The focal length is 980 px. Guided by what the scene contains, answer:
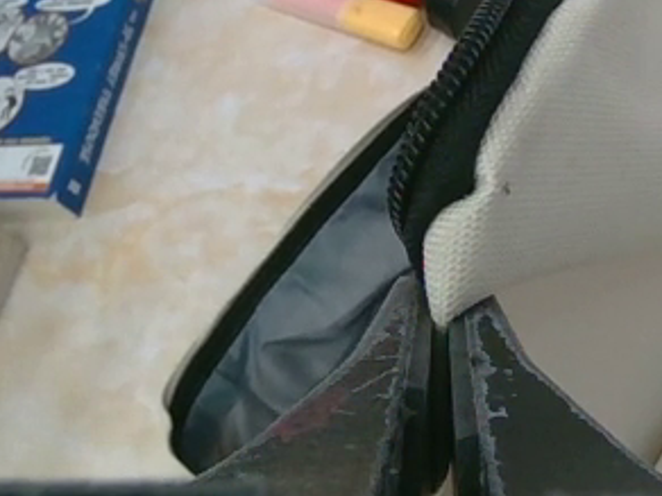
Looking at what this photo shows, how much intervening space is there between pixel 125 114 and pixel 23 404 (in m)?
0.167

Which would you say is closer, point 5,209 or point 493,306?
point 493,306

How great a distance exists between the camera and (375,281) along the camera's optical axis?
40.8 centimetres

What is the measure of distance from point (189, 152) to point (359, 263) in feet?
0.549

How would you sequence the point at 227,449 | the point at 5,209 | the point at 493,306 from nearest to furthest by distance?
the point at 493,306
the point at 227,449
the point at 5,209

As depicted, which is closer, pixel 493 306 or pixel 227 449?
pixel 493 306

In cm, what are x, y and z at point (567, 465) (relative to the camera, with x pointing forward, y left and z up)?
(8.0, -1.9, -1.8)

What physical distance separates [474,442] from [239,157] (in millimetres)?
447

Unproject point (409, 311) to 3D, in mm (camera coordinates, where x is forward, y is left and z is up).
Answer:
(125, -10, -8)

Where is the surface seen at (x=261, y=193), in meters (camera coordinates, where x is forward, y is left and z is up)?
(0.509, 0.034, 0.028)

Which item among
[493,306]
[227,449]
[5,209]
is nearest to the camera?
[493,306]

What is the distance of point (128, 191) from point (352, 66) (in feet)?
0.451

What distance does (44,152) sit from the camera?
546 millimetres

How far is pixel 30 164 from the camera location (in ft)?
1.792

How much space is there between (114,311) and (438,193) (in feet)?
1.293

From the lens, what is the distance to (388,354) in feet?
0.360

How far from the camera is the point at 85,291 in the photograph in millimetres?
524

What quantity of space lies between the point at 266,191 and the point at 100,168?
0.107 meters

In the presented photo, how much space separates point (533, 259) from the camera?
0.145m

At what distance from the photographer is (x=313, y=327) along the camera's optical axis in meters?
0.415

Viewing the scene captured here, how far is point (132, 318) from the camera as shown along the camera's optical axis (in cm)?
50.5

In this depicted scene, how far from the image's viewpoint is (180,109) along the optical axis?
1.828ft
